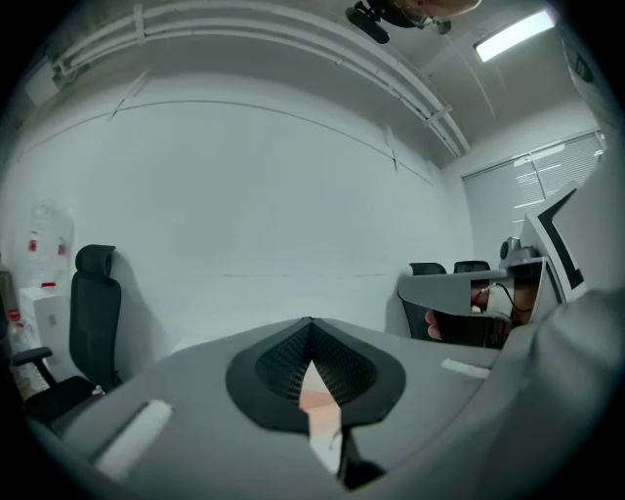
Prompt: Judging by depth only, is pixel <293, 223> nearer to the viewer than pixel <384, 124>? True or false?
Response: true

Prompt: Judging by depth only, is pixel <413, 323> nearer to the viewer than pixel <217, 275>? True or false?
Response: false

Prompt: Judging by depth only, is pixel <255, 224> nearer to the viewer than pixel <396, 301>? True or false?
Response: true

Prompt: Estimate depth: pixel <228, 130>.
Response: around 67.3 cm

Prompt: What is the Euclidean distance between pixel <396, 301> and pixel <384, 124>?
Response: around 189.8 cm

